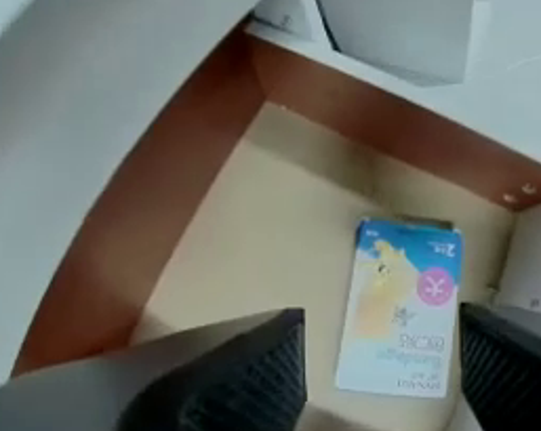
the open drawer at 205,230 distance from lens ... 29.7 centimeters
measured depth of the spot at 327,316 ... 25.9 centimeters
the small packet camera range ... 23.3 centimeters
